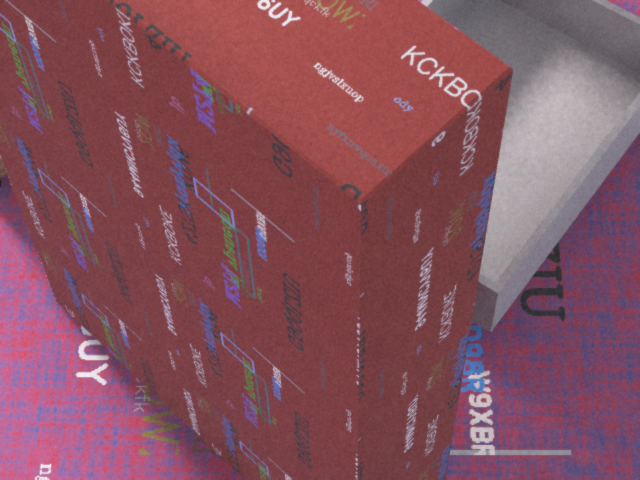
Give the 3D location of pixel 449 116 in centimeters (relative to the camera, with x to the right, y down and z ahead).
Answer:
(3.1, -3.0, 33.7)

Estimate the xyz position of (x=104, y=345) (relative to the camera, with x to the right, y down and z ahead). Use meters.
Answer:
(-0.098, 0.048, 0.639)

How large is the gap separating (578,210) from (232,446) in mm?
206

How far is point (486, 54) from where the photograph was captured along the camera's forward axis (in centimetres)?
34.6

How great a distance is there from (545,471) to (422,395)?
0.508 ft

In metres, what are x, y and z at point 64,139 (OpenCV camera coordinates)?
(-0.085, -0.034, 0.468)

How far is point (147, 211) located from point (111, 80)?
0.222ft

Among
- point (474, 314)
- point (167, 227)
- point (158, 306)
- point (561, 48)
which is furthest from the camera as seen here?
point (561, 48)

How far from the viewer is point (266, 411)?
0.507m

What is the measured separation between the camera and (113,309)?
57.9 cm

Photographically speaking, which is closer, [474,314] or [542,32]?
[474,314]

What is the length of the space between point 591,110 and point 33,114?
32.4cm

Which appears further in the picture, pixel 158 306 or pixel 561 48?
pixel 561 48

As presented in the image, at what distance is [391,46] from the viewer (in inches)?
13.70

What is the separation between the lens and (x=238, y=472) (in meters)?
0.608

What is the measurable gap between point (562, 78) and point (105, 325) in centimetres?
26.6

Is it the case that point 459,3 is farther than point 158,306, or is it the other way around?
point 459,3

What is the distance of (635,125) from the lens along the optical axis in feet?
2.219

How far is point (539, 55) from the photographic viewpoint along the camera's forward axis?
0.718 metres

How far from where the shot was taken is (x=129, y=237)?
0.489 meters

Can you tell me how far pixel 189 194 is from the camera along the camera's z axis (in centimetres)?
41.1

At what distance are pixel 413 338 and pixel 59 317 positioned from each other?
0.887 feet

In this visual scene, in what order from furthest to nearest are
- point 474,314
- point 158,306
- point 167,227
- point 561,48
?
point 561,48 > point 474,314 > point 158,306 > point 167,227
